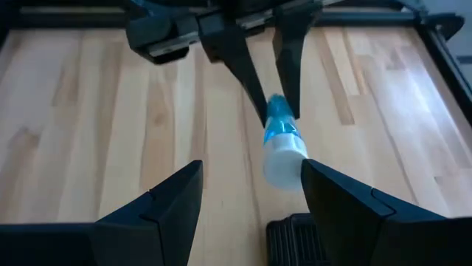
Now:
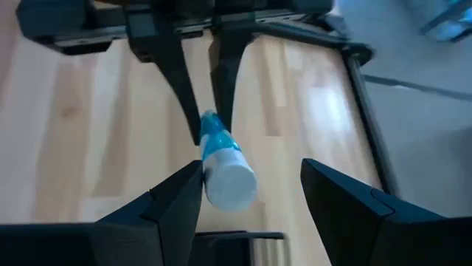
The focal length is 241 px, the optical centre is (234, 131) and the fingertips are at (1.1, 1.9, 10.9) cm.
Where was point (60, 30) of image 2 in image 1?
[152, 40]
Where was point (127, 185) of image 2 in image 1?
[209, 180]
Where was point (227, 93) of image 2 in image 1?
[293, 74]
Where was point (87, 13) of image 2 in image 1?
[171, 24]
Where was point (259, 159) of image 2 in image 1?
[334, 148]
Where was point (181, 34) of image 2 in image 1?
[245, 31]
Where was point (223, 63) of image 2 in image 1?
[287, 47]
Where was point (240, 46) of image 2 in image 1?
[301, 28]
